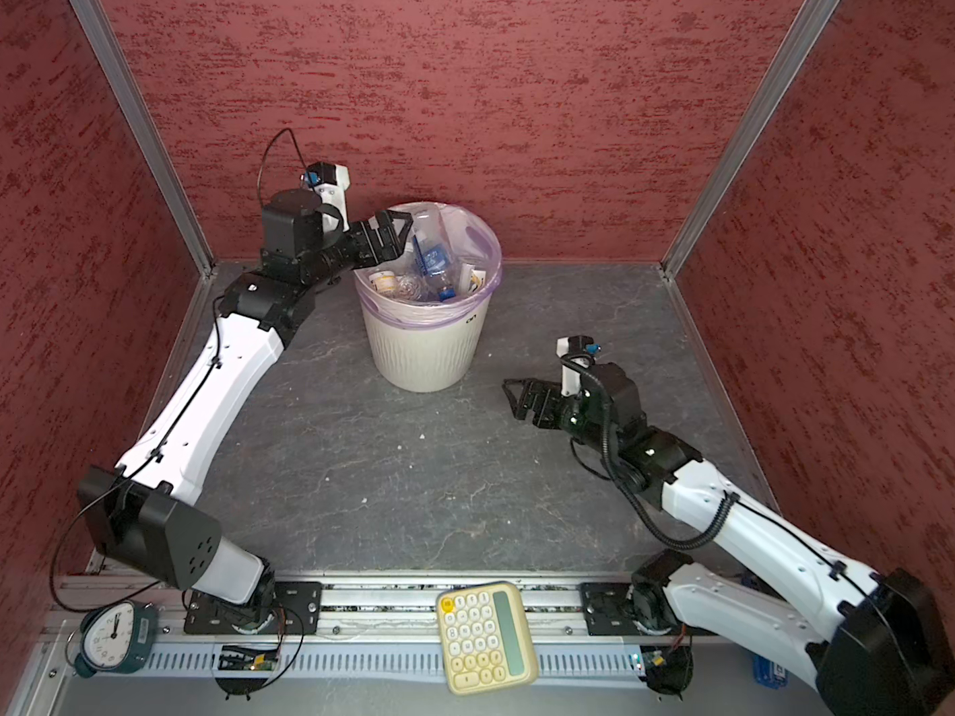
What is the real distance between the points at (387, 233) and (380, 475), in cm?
48.3
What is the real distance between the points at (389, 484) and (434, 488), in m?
0.081
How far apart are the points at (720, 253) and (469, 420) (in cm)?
66.9
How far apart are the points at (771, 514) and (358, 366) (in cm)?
74.1
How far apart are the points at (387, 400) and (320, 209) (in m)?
0.543
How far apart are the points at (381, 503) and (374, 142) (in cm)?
70.1
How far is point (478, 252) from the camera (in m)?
0.923
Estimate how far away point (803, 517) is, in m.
0.842
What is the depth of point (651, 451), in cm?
59.0
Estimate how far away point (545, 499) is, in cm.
87.4
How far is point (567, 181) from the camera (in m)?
1.073
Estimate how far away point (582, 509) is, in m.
0.862
